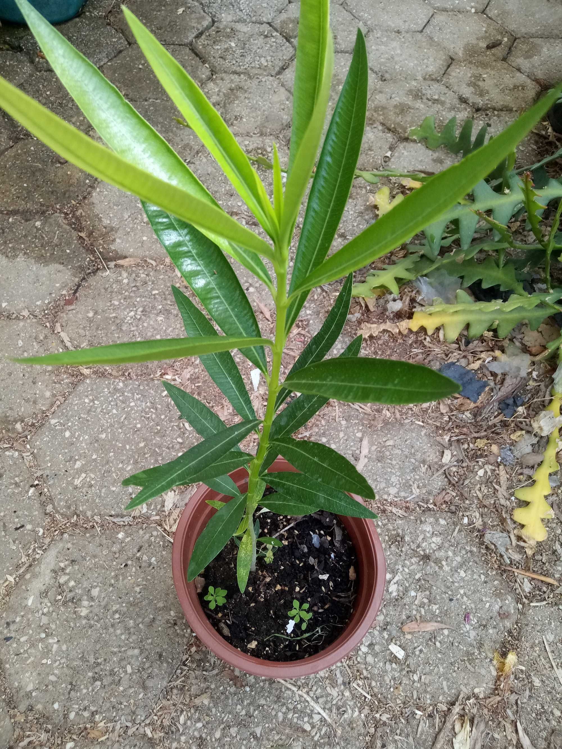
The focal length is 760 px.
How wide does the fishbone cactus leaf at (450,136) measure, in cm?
4.4 cm
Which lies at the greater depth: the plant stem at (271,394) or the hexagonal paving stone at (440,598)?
the hexagonal paving stone
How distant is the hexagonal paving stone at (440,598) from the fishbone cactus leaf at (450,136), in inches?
21.6 in
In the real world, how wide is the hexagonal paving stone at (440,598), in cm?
17.7 cm
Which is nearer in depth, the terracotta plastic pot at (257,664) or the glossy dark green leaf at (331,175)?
the glossy dark green leaf
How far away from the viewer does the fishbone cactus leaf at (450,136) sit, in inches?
36.7 in
